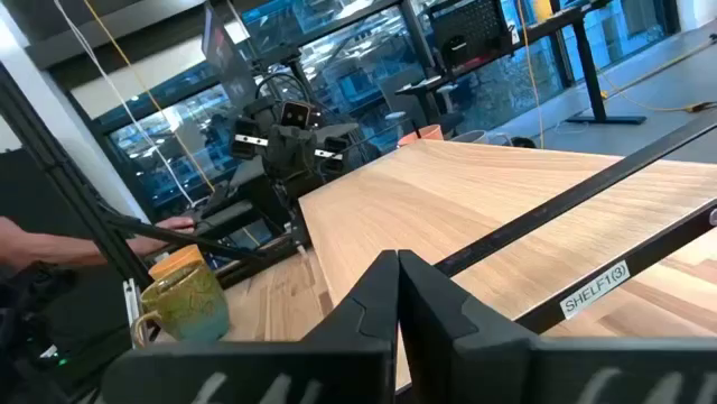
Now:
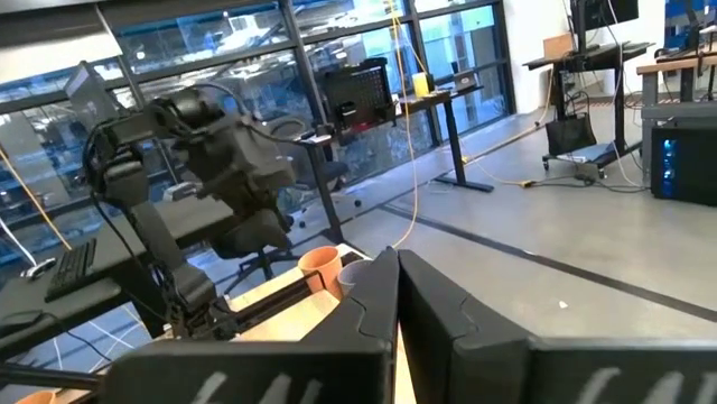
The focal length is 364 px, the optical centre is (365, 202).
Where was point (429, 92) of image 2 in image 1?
[554, 13]
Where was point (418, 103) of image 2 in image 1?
[540, 27]
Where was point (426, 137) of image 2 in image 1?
[554, 80]
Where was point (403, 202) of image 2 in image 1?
hidden
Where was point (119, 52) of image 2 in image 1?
[247, 35]
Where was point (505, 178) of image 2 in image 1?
[663, 106]
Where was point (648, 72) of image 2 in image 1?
out of view
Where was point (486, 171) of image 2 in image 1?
[636, 101]
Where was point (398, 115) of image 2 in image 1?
[516, 44]
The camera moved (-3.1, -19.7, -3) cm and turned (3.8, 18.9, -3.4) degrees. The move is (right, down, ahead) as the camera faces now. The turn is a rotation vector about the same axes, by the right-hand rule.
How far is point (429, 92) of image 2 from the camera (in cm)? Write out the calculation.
Same point in image 1: (554, 13)
Lens distortion: small
Corrected for the turn = (554, 13) rotated by (-3.8, -18.9, 3.4) degrees = (425, 67)
Shift in y = 67 - 92 = -25 px
Pixels from centre = 67 - 202 = -135 px
Depth = (focal length × move down - pixels from centre × move ahead) / shift = (364 × (-19.7) - (-135) × (-3)) / (-25) = (-7170.8 - 405) / (-25) = -7575.8 / (-25) = 303.0 cm
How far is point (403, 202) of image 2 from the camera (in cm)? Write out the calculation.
Same point in image 1: hidden, so can't triangulate
Estimated depth ≈ 351.0 cm
